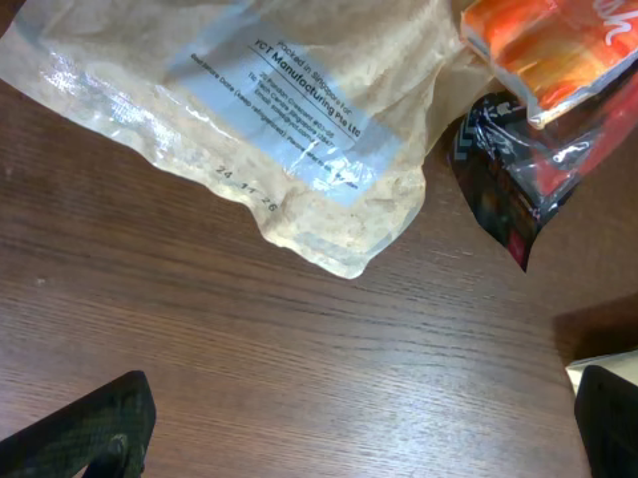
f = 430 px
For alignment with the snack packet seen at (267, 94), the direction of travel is left.
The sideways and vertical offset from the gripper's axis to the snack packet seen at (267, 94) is 31 mm to the left and 54 mm up.
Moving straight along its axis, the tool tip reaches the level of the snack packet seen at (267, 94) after 70 mm.
